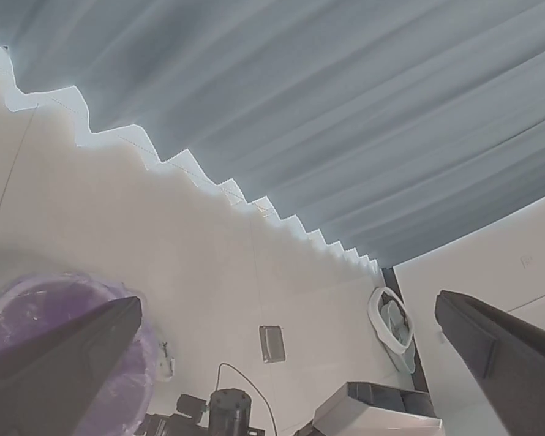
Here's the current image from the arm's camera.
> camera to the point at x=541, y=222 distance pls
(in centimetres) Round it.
Looks like 163cm.
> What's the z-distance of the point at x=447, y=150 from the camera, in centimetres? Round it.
100cm, roughly.
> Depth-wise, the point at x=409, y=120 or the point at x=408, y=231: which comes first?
Going with the point at x=409, y=120.
